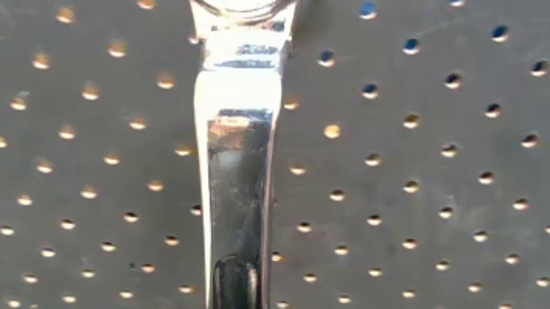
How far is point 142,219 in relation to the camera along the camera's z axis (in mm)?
190

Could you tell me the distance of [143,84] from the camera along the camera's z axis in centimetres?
16.3

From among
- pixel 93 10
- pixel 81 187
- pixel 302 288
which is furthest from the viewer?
pixel 302 288

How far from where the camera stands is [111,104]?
0.166m

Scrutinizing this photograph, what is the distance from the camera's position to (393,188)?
186 millimetres

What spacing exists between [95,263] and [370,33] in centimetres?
13.8

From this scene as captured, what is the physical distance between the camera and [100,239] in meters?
0.194

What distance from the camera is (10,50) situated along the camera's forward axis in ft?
0.509

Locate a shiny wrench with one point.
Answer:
[235, 148]

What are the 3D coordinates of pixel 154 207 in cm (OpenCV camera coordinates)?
(-4.6, 2.0, 18.7)

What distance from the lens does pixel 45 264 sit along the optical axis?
20.0 cm

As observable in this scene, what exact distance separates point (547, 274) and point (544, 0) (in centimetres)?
11.1

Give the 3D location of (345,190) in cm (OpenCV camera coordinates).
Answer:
(2.5, 1.3, 18.6)

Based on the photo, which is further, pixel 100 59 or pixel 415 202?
pixel 415 202

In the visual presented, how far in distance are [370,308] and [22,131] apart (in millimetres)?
155

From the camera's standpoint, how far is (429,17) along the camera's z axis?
0.155 meters

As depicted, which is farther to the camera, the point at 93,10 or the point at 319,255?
the point at 319,255

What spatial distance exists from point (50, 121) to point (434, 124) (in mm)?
131
